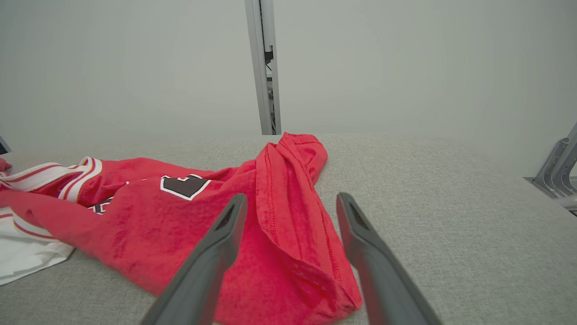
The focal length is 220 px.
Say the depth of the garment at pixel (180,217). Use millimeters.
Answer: Maybe 196 mm.
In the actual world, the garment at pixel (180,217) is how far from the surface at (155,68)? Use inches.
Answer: Approximately 23.9 in.
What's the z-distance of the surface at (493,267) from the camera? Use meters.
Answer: About 0.187 m from the camera.
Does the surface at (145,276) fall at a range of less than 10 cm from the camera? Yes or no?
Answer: No
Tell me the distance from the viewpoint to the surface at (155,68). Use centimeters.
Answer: Maybe 63.1 cm.
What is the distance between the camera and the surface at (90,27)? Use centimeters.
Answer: 58.1 cm, roughly.
